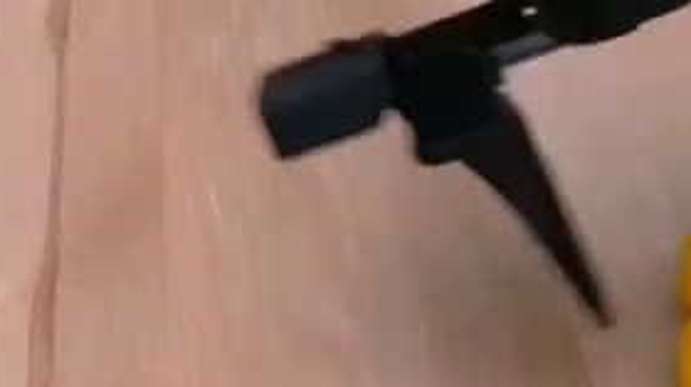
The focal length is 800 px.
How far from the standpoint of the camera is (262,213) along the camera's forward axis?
325mm

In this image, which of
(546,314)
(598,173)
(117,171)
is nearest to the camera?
(546,314)

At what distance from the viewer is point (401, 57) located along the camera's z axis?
7.82 inches

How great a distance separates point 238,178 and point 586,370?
16.5 centimetres

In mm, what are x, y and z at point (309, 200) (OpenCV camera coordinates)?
(-13, 4, 321)

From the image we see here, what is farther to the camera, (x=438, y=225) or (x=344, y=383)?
(x=438, y=225)

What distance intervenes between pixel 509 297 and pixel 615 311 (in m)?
0.037

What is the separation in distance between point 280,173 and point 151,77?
0.316 feet

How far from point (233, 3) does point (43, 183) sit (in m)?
0.123

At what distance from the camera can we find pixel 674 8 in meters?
0.141

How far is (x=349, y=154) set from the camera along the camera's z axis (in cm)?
33.1

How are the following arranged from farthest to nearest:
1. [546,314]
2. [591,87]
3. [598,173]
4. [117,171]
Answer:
[117,171], [591,87], [598,173], [546,314]

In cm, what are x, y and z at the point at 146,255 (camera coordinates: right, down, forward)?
(-7.7, 2.5, 33.0)

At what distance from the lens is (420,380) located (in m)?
0.261

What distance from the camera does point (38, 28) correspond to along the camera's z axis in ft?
1.450

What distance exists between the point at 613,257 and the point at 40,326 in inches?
8.64

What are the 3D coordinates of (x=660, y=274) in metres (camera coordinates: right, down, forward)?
(0.106, 0.027, 0.256)

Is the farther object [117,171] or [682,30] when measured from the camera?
[117,171]

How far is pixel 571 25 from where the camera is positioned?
5.73 inches

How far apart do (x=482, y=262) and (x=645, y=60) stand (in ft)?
0.364

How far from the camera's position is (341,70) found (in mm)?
198

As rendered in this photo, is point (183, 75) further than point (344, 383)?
Yes

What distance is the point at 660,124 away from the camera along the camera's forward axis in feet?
0.960
